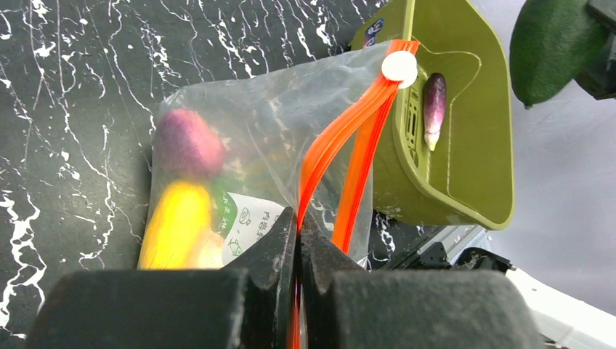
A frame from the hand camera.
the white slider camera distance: 14cm.
